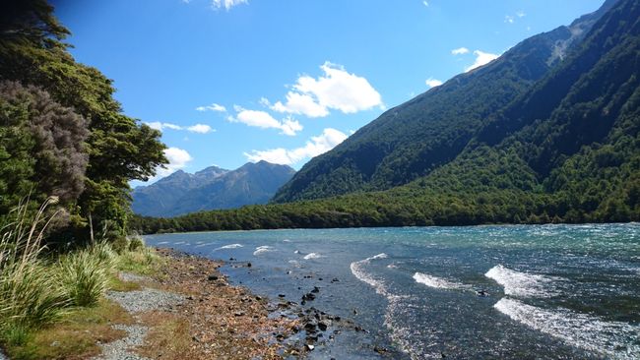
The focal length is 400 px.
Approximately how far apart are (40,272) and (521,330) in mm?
18641

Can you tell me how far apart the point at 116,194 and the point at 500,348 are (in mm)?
28036

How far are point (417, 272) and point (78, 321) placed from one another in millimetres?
26980

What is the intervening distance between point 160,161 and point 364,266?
22.1 metres

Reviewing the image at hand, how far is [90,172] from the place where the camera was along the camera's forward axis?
2845 centimetres

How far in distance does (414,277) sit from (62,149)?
25.6m

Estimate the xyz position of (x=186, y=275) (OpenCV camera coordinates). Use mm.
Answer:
(-11309, 8137, 33906)

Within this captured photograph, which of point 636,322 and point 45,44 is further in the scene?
point 45,44

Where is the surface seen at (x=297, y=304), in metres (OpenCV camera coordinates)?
(-1.37, 7.72, 24.80)

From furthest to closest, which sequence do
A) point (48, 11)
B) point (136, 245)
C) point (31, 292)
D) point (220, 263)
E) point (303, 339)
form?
point (220, 263)
point (136, 245)
point (48, 11)
point (303, 339)
point (31, 292)

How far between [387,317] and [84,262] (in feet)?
46.9

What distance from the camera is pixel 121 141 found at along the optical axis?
29.1m

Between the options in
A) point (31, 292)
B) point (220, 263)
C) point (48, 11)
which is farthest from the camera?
point (220, 263)

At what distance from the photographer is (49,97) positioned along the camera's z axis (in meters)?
22.5

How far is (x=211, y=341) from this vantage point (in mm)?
15453

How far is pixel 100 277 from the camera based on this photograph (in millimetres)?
15250

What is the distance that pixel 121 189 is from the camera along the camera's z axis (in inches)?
1273

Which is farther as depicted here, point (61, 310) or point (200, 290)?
point (200, 290)

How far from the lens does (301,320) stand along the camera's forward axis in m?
20.3

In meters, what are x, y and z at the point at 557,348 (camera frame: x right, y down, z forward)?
(9.24, 6.56, 15.55)

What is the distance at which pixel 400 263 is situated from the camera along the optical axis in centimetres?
4191

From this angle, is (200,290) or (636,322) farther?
(200,290)

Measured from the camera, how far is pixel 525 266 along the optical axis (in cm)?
3659
